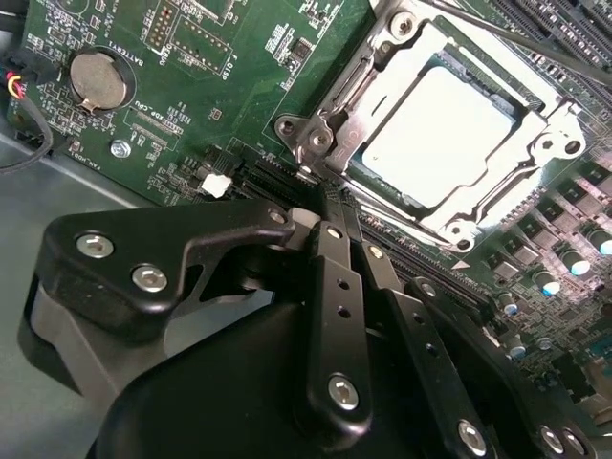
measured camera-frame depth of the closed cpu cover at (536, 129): 0.135m.
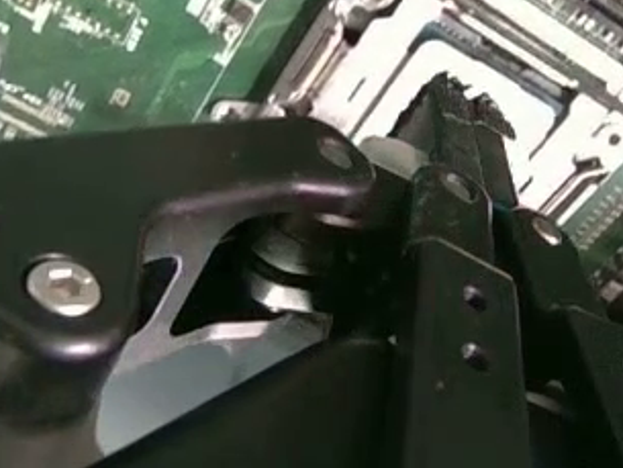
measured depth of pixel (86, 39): 0.201m.
